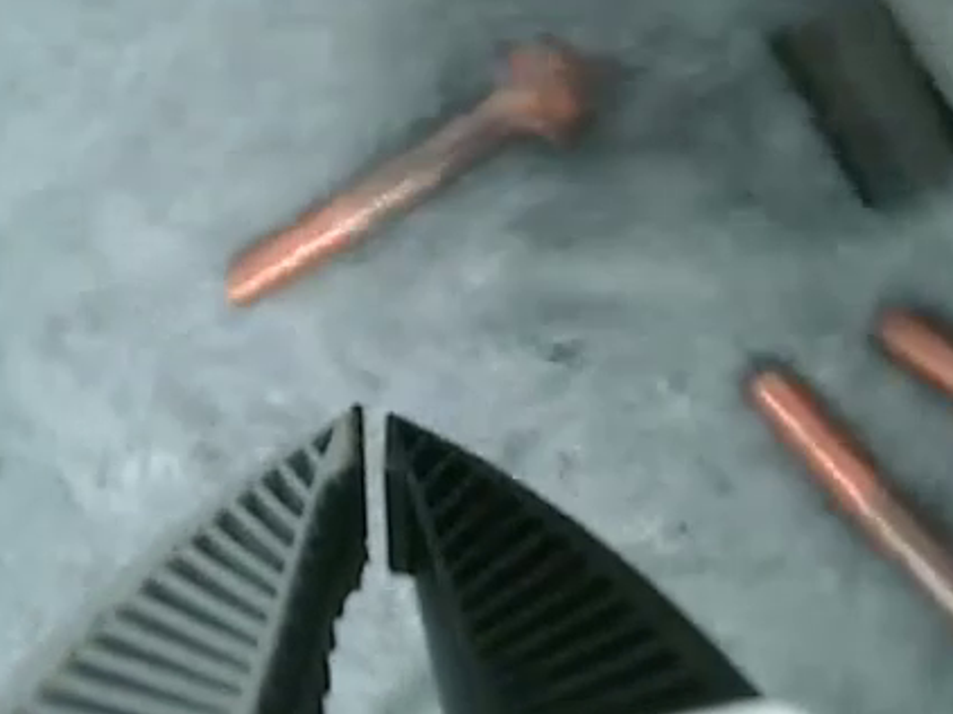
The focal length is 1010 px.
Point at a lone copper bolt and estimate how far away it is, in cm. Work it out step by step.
Pixel: (412, 172)
Edge pixels: (240, 251), (590, 68)
Apparent size = √((590 - 240)² + (251 - 68)²) = 395 px
Real size ≈ 7.3 cm
Distance = focal length × real size / apparent size = 1010 × 7.3 / 395 = 18.7 cm
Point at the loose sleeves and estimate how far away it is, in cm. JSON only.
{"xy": [872, 105], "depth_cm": 15.9}
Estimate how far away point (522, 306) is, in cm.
18.4
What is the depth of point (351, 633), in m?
0.20
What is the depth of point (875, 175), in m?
0.16
